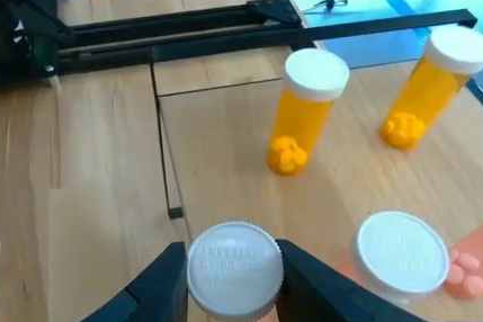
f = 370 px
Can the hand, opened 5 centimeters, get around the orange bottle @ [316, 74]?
Yes

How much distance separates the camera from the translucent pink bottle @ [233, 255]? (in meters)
Estimated at 0.097 meters.

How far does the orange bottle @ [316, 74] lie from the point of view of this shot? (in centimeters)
Maybe 14.8 centimeters.

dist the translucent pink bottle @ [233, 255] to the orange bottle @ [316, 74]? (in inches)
About 3.6 inches apart.

